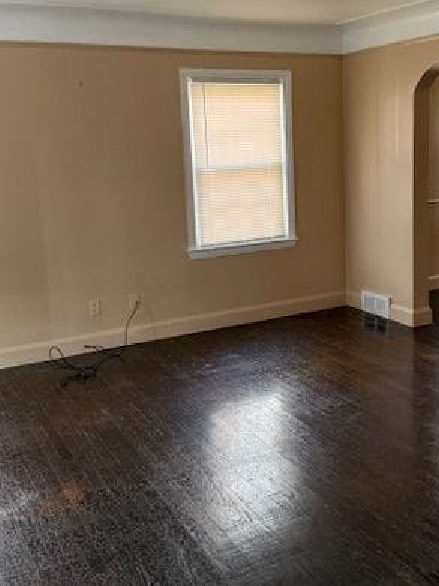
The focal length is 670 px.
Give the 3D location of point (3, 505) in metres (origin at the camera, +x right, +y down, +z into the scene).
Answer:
(-0.97, 0.96, 3.18)

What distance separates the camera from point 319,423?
3816mm

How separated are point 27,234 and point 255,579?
3.17 m

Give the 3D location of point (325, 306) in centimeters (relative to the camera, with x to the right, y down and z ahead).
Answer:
(100, 12, 622)

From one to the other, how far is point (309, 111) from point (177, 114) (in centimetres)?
127

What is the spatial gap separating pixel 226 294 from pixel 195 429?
80.7 inches

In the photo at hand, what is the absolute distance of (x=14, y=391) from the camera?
15.0 ft

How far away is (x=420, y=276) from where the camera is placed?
5.47 meters

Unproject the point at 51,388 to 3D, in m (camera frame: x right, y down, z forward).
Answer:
(-1.11, 0.63, 4.60)

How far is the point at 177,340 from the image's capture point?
18.0ft

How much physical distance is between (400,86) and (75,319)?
3184 millimetres

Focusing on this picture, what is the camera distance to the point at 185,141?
208 inches

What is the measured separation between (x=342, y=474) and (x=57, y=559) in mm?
1325

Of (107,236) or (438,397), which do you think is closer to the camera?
(438,397)

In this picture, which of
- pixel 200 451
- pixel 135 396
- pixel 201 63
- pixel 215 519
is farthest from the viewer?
pixel 201 63

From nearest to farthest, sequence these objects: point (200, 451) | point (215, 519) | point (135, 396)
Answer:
point (215, 519), point (200, 451), point (135, 396)

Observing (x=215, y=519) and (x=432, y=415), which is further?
(x=432, y=415)

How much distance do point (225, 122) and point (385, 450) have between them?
10.1 ft

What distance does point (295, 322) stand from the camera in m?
5.84

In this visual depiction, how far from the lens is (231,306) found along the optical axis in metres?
5.79

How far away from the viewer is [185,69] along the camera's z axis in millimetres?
5176

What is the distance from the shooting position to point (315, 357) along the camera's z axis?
495 centimetres

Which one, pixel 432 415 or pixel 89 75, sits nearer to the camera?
pixel 432 415
